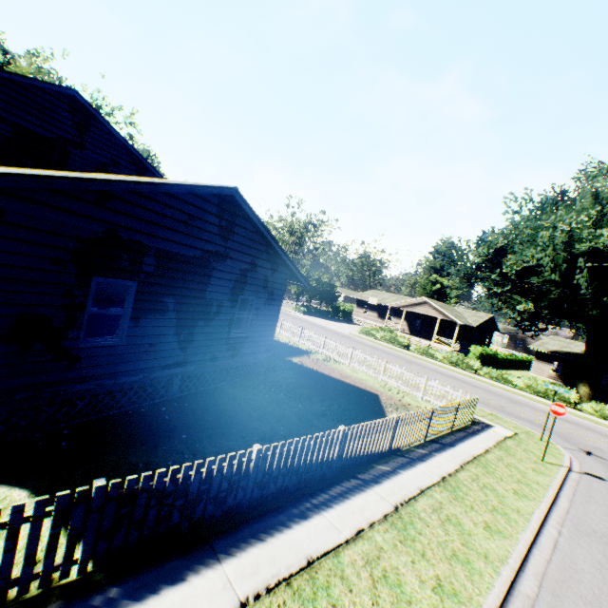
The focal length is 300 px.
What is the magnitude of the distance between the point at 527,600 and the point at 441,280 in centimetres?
5705

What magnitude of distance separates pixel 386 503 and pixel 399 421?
2854 millimetres

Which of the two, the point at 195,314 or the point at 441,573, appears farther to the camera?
the point at 195,314

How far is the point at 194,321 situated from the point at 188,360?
1.28 metres

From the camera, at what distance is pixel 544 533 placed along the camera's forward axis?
7340 mm

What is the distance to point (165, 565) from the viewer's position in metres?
4.29

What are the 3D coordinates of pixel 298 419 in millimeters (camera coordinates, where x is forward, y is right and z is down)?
(10188, -175, 3868)

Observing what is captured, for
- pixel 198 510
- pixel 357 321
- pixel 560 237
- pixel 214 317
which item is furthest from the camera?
pixel 357 321

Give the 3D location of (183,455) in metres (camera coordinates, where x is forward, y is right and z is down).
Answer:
(6.91, -2.73, 3.44)

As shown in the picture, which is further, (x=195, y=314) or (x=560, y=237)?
(x=560, y=237)

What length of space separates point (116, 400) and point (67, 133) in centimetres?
1298

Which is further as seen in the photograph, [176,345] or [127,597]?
[176,345]

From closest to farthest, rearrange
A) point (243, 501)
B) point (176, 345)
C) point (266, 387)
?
point (243, 501) → point (176, 345) → point (266, 387)

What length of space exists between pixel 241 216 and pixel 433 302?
120ft

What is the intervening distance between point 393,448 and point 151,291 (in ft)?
27.6

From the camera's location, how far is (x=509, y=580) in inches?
217

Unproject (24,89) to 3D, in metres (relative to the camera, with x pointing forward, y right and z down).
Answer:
(12.09, -11.13, -8.52)

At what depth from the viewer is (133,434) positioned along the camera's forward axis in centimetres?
721

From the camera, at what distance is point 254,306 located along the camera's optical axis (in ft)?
39.3

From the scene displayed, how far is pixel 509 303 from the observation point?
2658 centimetres

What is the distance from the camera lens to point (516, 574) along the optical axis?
5.83 m

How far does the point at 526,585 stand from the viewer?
18.5 feet

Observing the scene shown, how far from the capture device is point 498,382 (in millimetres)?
27531
